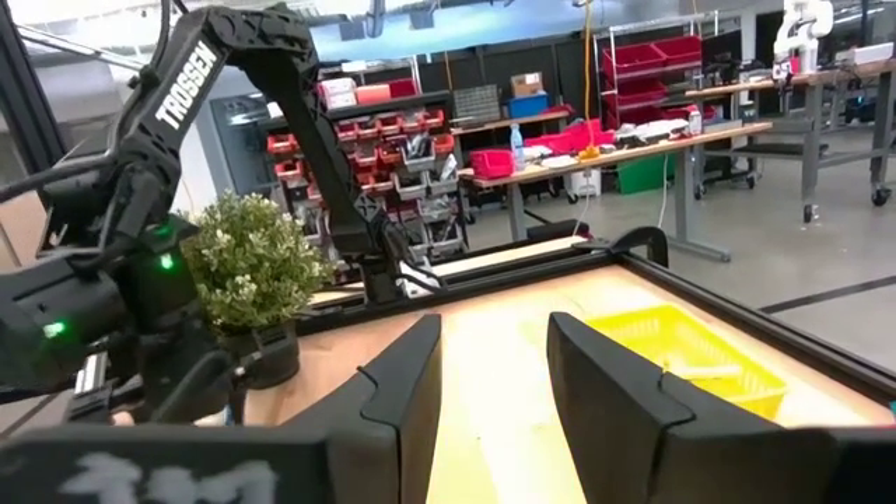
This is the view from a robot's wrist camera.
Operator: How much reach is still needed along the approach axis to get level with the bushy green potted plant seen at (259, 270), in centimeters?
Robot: ~33.3 centimeters
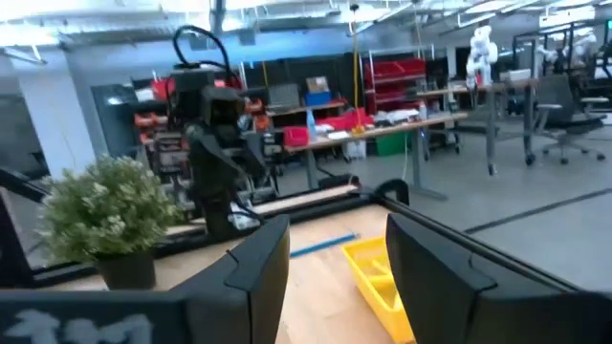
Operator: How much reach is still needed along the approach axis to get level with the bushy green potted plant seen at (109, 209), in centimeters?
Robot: ~28.7 centimeters
